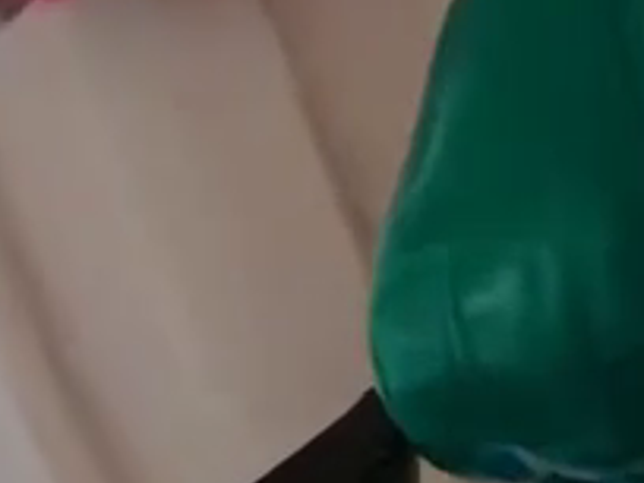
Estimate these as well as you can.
1. At what distance from the camera does point <127, 118> appear in centimetres? Round it. Just the number.
20
2. What is the depth value of point <383, 118> in centimetres? Round it. Just the number.
18
3. How much is the distance from point <383, 118> to point <127, 118> in centimetres? Round it. Just the number.
5
4. Distance of point <48, 143> relative to point <241, 23> in centimetres? Round it. Just the number.
5
